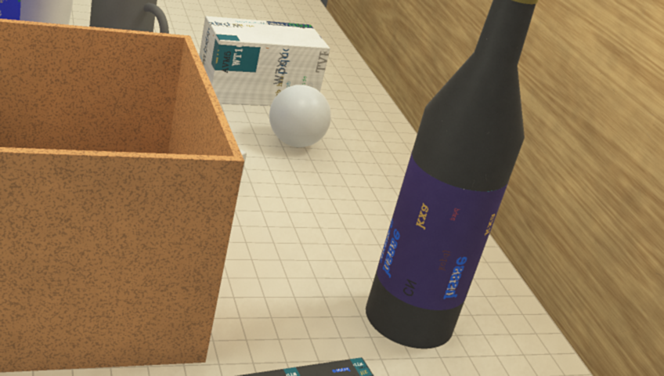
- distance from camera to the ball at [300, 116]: 92.3 cm.
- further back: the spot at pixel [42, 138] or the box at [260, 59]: The box at [260, 59].
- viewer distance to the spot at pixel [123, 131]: 74.4 cm.
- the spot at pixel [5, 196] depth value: 52.6 cm.
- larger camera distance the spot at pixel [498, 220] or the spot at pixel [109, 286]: The spot at pixel [498, 220].
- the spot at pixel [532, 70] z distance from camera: 123.6 cm.
